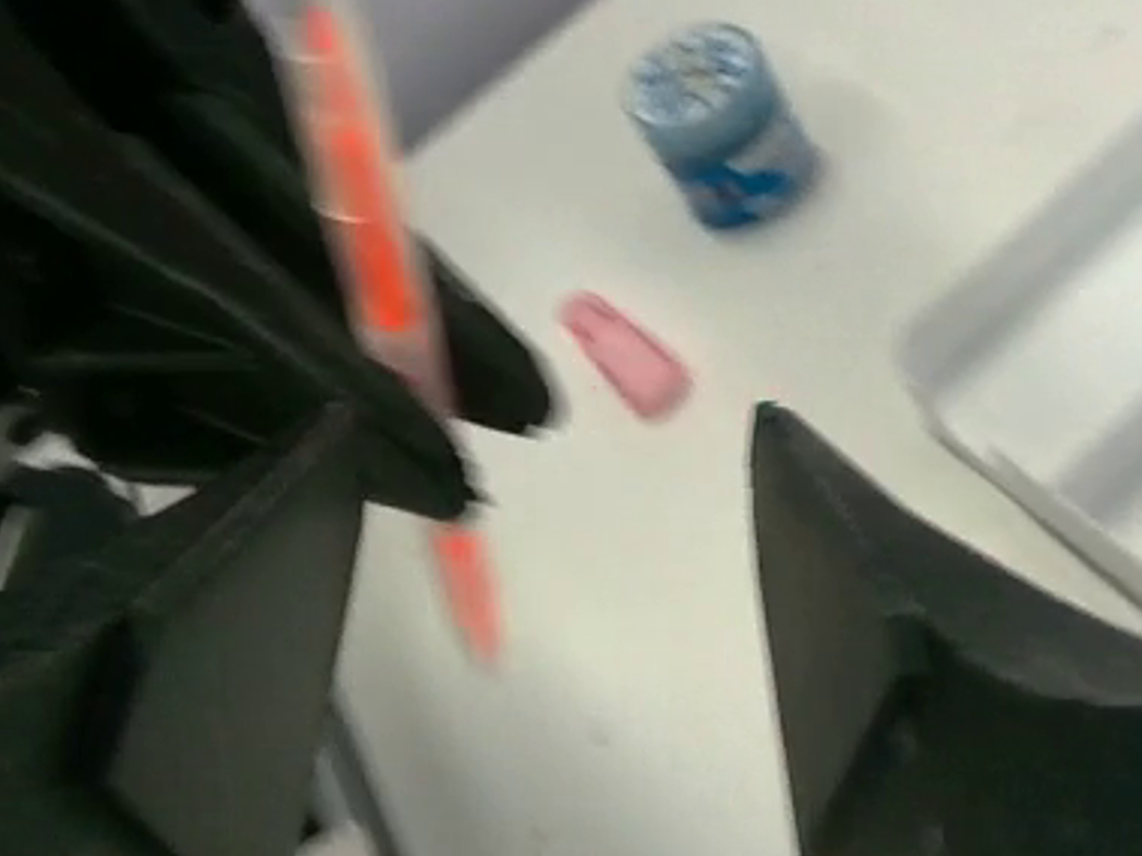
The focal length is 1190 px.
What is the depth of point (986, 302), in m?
0.43
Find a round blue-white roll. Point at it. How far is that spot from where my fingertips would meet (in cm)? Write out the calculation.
Where the fingertips would meet: at (552, 432), depth ≈ 14.9 cm
Round blue-white roll: at (709, 110), depth ≈ 49.8 cm
Ahead = object depth - fingertip depth = 49.8 - 14.9 = 34.9 cm
Right of the fingertips ≈ 5.2 cm
Down from the fingertips ≈ -9.1 cm
Total distance = √(ahead² + right² + down²) = √(34.9² + 5.2² + (-9.1)²) = 36.4 cm
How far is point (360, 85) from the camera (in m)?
0.13
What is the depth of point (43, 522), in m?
0.44
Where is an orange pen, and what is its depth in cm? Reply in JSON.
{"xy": [341, 122], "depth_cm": 13.4}
